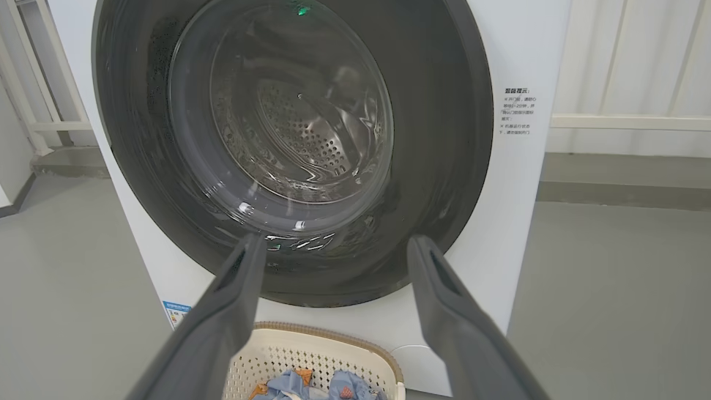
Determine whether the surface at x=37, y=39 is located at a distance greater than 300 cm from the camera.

No.

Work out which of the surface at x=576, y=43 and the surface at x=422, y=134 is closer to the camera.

The surface at x=422, y=134.

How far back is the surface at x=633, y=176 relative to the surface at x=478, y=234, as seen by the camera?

70.2 cm.

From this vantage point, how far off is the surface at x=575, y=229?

101.9 cm.

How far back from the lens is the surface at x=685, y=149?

119.9 cm.

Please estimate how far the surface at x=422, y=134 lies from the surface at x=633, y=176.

109.3 cm.

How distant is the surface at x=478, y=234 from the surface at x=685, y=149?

121.5 cm.

